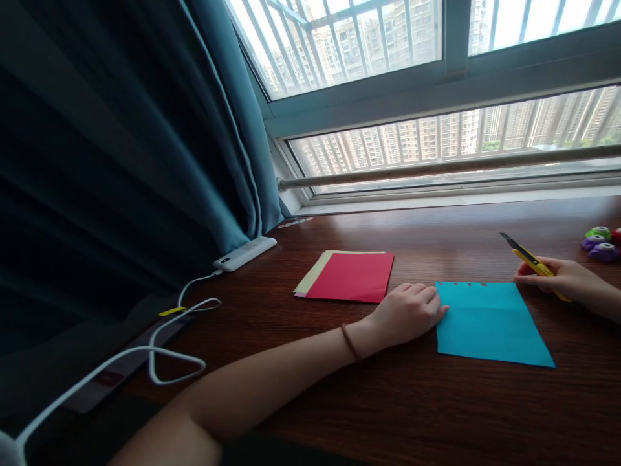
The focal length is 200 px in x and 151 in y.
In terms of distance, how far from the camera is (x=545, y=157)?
329 millimetres

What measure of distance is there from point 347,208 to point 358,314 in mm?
515

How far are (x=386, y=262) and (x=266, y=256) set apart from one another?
0.358 m

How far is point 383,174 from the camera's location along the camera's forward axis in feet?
1.830

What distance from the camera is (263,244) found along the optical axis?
62.8 cm

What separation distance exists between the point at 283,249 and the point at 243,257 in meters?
0.101

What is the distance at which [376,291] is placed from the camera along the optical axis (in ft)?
1.117

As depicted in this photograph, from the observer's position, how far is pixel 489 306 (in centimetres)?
22.9

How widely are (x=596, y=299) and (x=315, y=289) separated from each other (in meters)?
0.404

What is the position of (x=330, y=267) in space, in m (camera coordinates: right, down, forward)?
(0.044, 0.098, 0.442)

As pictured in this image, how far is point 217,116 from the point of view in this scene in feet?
1.485

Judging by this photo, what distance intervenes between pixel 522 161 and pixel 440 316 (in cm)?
52.9

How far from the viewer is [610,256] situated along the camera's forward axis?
19.3 cm

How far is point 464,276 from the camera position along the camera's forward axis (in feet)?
0.959

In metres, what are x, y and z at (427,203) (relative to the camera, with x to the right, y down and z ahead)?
(0.389, -0.135, 0.602)

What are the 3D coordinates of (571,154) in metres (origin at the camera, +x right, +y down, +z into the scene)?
(0.591, -0.243, 0.303)

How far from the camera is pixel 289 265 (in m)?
0.540
